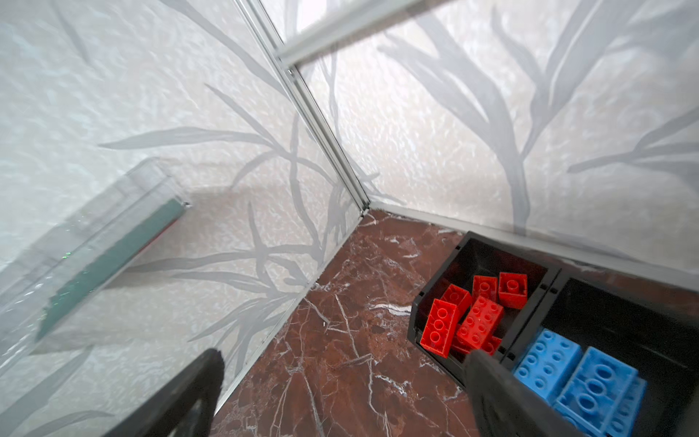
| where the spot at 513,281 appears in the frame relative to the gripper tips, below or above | Above. |
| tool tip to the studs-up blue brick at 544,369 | 28.5 cm. |
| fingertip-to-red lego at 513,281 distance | 35.5 cm. |
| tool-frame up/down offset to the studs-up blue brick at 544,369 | Down: 15.9 cm. |
